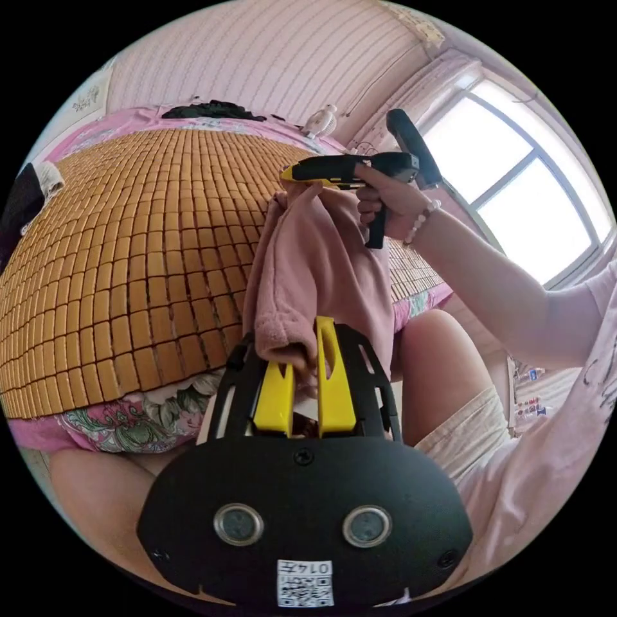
[request] Report the depth value at the spot at pixel (447, 186).
Options: 81 cm | 237 cm | 407 cm | 138 cm
[reply] 138 cm
[request] Report the depth value at the spot at pixel (262, 418).
Options: 9 cm | 18 cm | 6 cm | 13 cm
[reply] 6 cm
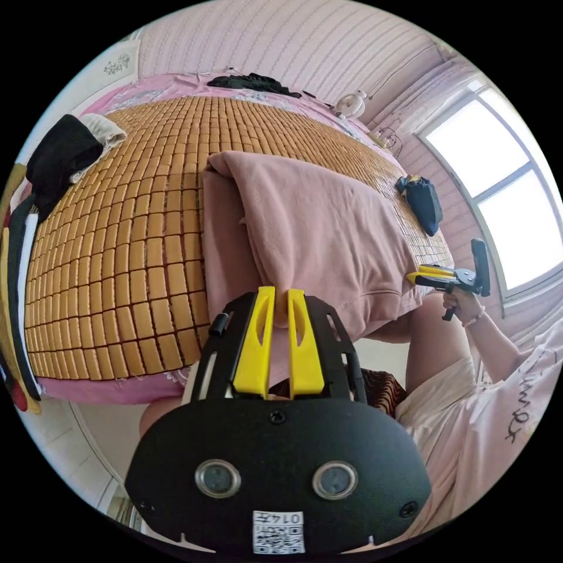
[request] Report the depth value at the spot at pixel (209, 181).
Options: 6 cm | 3 cm | 12 cm | 24 cm
[reply] 24 cm
[request] Report the depth value at the spot at pixel (393, 411).
Options: 69 cm | 45 cm | 19 cm | 29 cm
[reply] 29 cm
